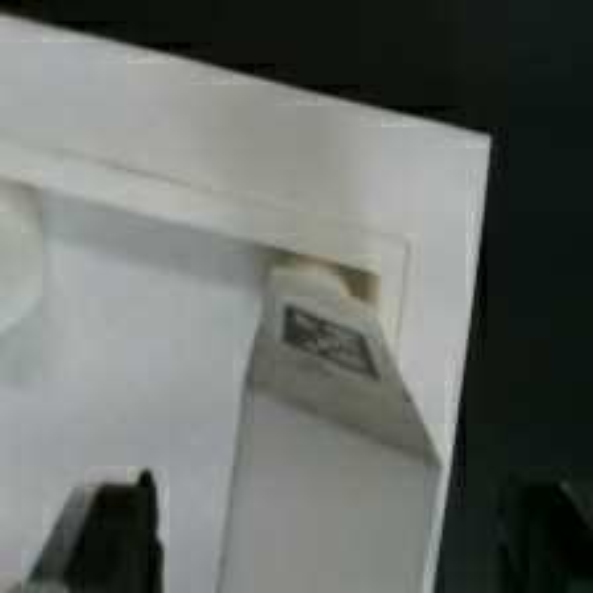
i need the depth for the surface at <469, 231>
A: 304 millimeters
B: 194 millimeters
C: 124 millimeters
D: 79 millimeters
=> C
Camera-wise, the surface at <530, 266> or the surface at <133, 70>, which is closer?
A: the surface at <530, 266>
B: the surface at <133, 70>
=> B
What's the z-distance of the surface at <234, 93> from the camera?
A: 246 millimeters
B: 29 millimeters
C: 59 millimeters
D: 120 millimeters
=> D
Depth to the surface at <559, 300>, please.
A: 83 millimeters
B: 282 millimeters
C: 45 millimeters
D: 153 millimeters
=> D
